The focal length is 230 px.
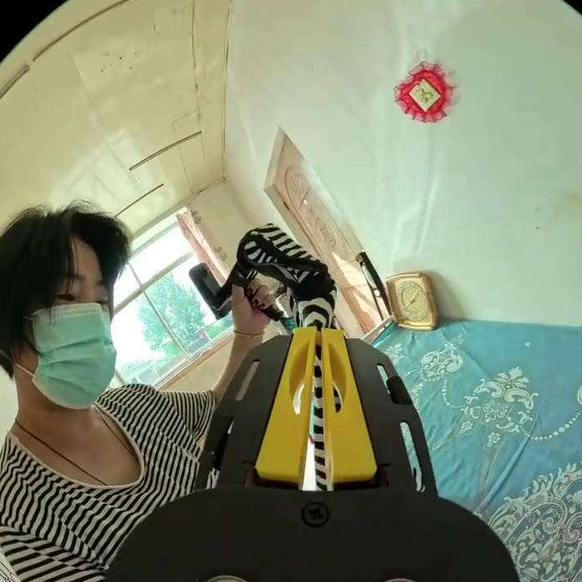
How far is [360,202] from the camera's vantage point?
4.229 feet

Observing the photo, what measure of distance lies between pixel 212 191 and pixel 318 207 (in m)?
2.257

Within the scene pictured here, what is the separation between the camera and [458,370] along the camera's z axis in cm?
70.5

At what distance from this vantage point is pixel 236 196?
134.02 inches

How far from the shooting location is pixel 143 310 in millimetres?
3240

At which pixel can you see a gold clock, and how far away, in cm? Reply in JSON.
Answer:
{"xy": [411, 300], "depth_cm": 119.8}

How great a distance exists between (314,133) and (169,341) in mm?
3248

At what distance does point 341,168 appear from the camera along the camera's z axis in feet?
4.115

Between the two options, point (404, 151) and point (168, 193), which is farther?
point (168, 193)

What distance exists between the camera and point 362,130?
37.74 inches

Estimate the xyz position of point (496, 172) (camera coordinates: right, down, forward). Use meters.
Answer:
(0.654, -0.438, 0.537)

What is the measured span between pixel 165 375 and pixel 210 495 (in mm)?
3784

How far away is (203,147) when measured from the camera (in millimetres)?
2527

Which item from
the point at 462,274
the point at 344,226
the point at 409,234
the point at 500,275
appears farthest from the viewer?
the point at 344,226

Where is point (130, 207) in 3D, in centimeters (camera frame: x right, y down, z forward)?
(-211.1, -117.4, 262.7)

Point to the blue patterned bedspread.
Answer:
[545,437]

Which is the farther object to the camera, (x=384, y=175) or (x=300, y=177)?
(x=300, y=177)

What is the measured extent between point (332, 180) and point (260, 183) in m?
1.248

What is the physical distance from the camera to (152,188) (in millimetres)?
2628
